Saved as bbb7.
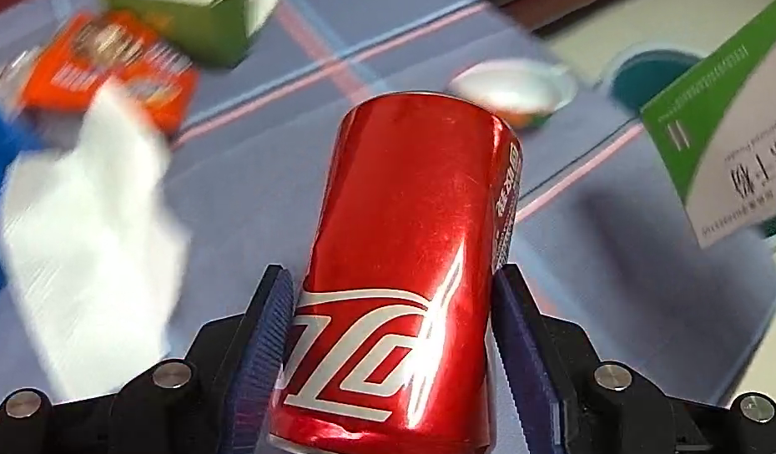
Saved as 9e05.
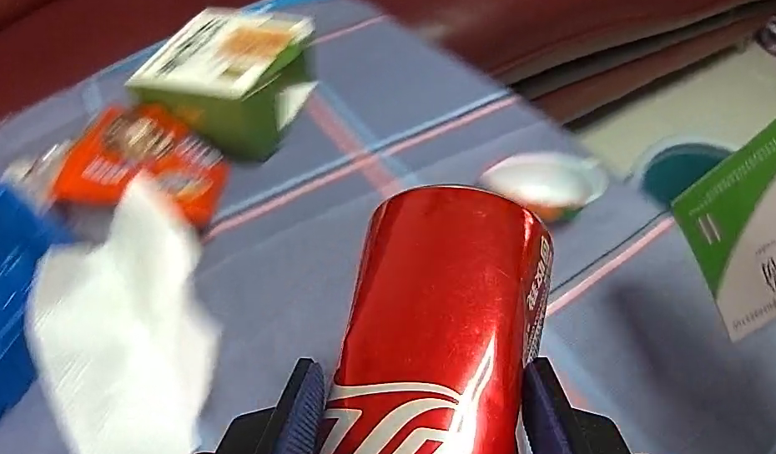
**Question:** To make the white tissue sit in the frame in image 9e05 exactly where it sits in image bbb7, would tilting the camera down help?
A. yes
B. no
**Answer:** A

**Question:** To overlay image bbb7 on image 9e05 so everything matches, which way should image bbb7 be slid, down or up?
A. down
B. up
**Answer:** A

